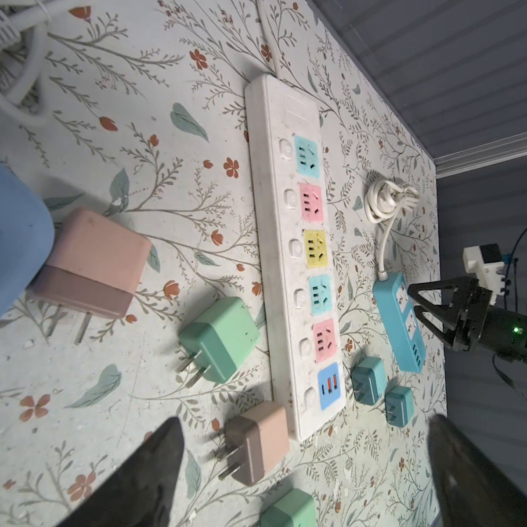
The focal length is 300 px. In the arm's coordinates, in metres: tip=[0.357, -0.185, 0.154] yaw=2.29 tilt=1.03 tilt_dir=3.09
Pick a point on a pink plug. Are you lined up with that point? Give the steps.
Pink plug: at (93, 265)
Where the gripper would land if it went straight down: (129, 382)
Error right in the picture ≈ -0.033 m
Error up in the picture ≈ 0.061 m
Picture right, in the arm's axes = (cos(yaw), sin(yaw)) = (cos(2.29), sin(2.29)) = (-0.659, 0.752)
Picture up, in the arm's axes = (-sin(yaw), cos(yaw)) = (-0.752, -0.659)
Move = error right × picture right + error up × picture up = -0.033 × (-0.659, 0.752) + 0.061 × (-0.752, -0.659) = (-0.024, -0.065) m
Goal = tip + move = (0.357, -0.185) + (-0.024, -0.065) = (0.333, -0.250) m
Length of the move = √((-0.024)² + (-0.065)²) = 0.069 m
Lined up (within 0.02 m)? 0.069 ≥ 0.02, so no
